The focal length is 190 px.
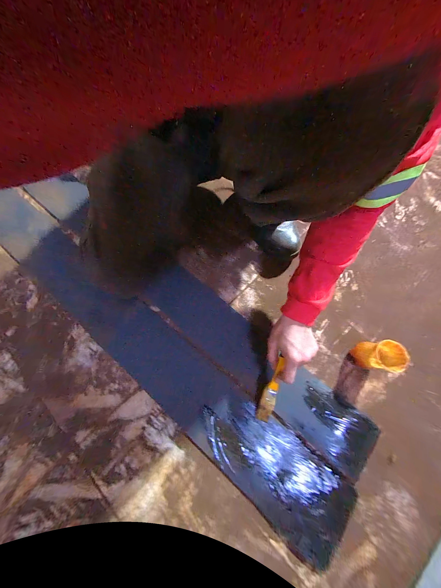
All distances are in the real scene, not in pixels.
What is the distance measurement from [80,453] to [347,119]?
81.1 cm

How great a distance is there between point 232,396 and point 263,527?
0.22 m

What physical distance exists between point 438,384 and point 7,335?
95.7cm

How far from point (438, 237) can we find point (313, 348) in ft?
1.82

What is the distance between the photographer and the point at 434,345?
45.9 centimetres

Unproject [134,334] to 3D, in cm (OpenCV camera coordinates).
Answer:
(-19.5, 9.3, 44.4)

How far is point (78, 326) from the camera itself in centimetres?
44.5

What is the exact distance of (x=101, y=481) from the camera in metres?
0.36

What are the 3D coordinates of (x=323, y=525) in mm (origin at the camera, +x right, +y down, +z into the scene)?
(187, 422, 355)

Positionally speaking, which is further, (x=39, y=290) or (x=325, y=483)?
(x=39, y=290)

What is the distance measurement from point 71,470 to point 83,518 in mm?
78

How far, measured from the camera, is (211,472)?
373 mm

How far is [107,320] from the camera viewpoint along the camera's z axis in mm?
451

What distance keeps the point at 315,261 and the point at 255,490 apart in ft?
1.46

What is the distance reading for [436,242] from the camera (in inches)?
21.37

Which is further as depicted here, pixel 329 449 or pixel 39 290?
pixel 39 290

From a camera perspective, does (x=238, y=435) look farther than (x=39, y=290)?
No

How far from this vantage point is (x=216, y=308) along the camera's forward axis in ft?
1.56

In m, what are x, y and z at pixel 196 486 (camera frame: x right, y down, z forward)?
(-0.045, 0.360, 0.365)

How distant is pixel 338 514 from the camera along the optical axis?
360mm

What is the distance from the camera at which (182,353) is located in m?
0.45
